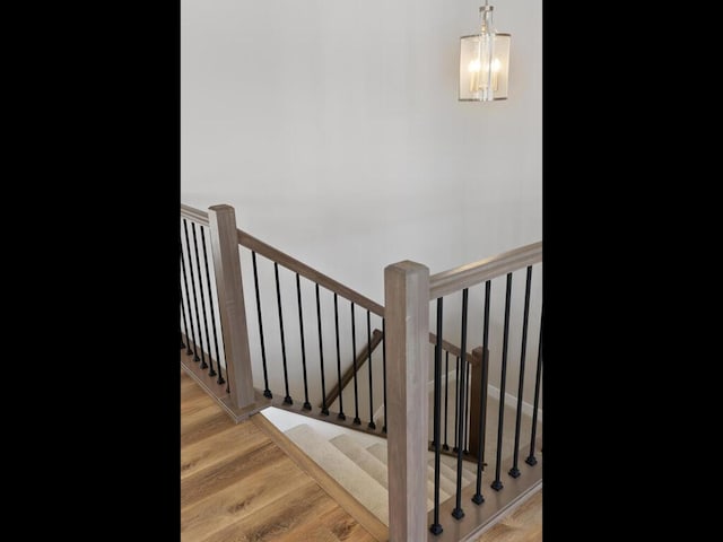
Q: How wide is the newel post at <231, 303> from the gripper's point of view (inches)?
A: My estimate is 4.4 inches.
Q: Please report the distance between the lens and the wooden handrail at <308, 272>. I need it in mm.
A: The wooden handrail at <308, 272> sits about 3694 millimeters away.
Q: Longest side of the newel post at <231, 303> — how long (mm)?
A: Somewhere around 996 millimeters.
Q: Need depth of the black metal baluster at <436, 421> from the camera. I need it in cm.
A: That's 293.9 centimeters.
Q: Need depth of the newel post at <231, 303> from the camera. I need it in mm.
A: Approximately 3672 millimeters.
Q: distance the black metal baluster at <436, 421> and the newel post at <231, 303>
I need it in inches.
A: ~49.8 inches
